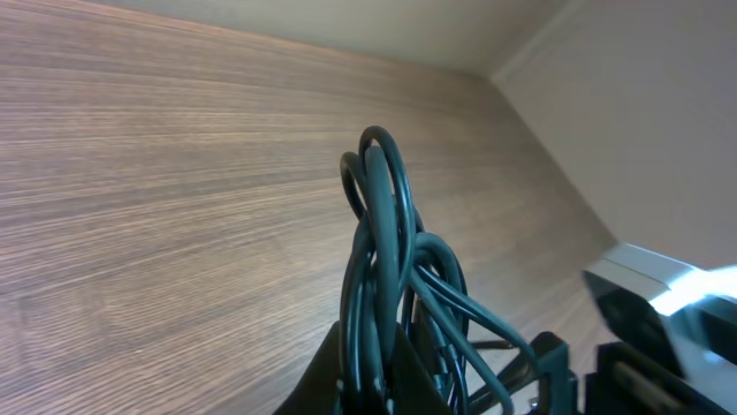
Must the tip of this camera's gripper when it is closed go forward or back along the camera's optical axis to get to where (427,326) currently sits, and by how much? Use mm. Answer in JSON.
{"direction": "forward", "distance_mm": 25}

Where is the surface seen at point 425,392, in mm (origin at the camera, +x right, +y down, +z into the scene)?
(9, 30, 60)

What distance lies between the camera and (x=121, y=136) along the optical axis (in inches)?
11.68

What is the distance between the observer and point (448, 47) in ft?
2.43

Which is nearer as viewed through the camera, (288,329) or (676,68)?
(288,329)

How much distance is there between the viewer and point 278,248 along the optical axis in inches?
12.67

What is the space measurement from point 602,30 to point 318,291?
0.82 metres

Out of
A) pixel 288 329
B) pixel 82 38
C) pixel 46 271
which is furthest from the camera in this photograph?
pixel 82 38

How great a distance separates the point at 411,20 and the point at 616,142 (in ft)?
1.69

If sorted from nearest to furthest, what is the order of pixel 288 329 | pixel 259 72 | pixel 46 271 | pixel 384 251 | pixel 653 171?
1. pixel 384 251
2. pixel 46 271
3. pixel 288 329
4. pixel 259 72
5. pixel 653 171

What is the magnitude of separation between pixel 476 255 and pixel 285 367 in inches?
11.65

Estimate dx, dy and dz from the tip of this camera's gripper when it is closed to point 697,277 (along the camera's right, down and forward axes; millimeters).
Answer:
(122, -8, 40)

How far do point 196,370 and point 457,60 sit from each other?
758 mm

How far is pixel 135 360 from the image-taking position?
8.76 inches

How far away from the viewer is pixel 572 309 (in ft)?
1.79

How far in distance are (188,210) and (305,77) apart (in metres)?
0.27

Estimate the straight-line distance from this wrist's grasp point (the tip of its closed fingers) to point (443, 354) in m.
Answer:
0.04

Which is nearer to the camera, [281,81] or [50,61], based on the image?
[50,61]

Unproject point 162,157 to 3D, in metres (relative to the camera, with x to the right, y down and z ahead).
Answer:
(-0.171, -0.042, 0.307)

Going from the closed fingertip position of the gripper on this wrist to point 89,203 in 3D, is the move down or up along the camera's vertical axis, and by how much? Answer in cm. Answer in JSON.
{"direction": "up", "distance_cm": 3.7}

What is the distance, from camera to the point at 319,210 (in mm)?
372

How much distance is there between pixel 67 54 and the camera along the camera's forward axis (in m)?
0.31

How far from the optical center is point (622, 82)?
0.76 meters

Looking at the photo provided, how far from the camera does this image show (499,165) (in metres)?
0.68

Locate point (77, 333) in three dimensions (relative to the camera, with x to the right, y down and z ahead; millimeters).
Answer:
(-169, 73, 214)

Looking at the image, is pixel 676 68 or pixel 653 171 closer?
pixel 676 68

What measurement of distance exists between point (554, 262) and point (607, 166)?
1.166 ft
